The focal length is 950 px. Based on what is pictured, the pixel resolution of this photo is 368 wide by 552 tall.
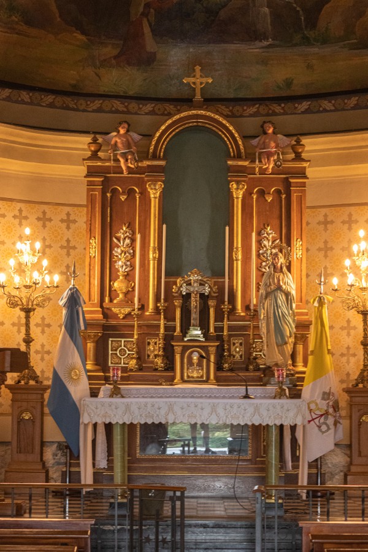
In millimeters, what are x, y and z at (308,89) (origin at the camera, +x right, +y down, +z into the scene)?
(1970, -2948, 14969)

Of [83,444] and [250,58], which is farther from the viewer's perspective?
[250,58]

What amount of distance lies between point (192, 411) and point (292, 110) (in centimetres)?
593

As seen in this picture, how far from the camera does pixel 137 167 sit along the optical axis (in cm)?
1374

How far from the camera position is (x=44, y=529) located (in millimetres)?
8914

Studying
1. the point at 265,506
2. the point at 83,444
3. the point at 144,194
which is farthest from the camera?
the point at 144,194

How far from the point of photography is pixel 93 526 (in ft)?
31.9

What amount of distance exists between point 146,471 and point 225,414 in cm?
141

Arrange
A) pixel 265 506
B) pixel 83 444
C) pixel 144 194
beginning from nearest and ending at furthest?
pixel 265 506, pixel 83 444, pixel 144 194

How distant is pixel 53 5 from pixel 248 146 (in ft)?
12.1

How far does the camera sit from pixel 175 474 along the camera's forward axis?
11617 millimetres

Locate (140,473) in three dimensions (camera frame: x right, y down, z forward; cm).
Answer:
(-54, 244, 1169)

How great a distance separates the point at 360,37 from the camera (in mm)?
14602

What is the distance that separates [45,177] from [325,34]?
489 centimetres

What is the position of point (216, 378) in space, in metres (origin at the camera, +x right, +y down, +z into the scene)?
(0.44, 1.39, 12.80)

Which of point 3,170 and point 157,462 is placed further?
point 3,170

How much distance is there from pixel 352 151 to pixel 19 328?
5783 millimetres

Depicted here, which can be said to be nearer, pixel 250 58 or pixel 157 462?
pixel 157 462

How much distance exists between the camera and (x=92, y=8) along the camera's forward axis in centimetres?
1464

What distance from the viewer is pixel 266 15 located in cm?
1477

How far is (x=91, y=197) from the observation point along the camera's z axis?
13.7m

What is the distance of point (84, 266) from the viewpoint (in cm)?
1475

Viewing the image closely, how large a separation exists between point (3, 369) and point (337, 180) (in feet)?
22.1
